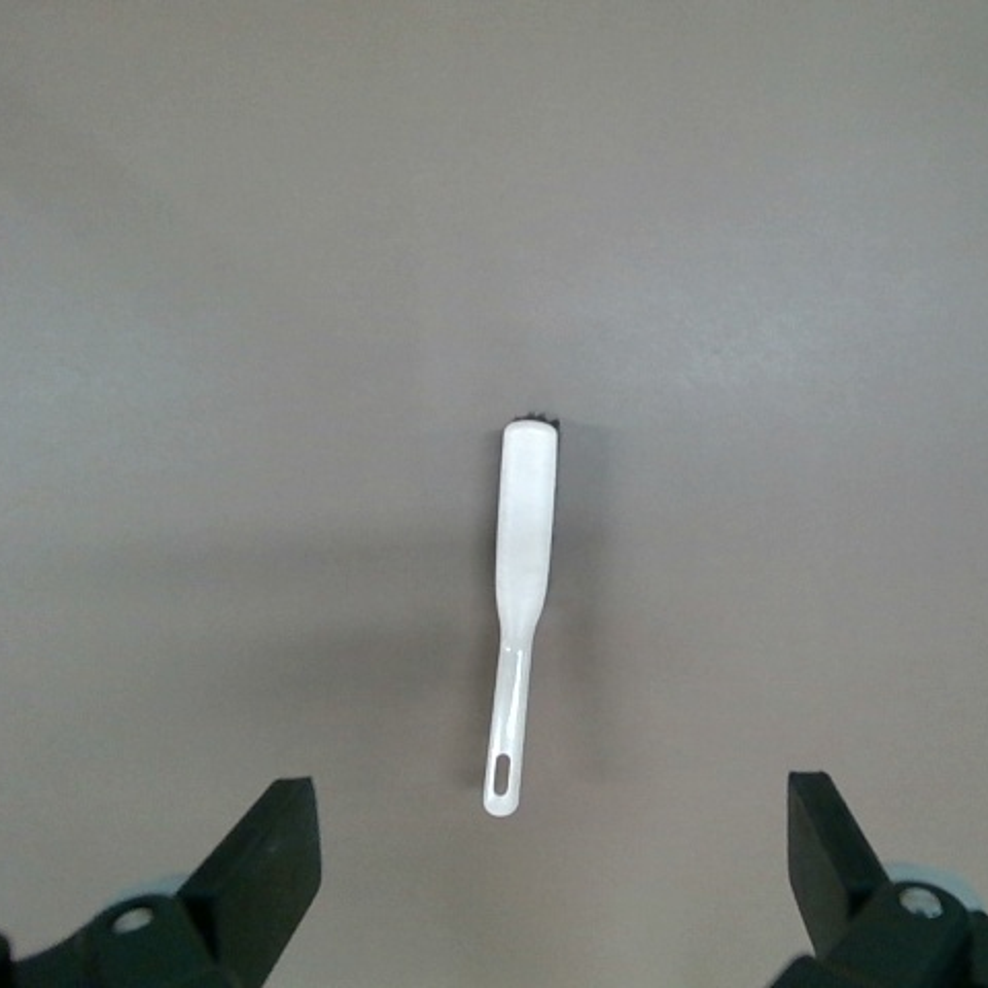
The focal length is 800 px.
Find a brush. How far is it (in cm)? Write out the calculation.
Location: (519, 577)
Edge pixels: (505, 816), (531, 420)
Size in pixels = sqrt((531 - 505)^2 + (816 - 420)^2) = 397 px
Real size: about 27.3 cm
Depth = focal length * real size / size in pixels = 800 * 27.3 / 397 = 55.0 cm
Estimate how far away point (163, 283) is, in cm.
58.7
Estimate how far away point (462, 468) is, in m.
0.602
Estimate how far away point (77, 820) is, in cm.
63.2
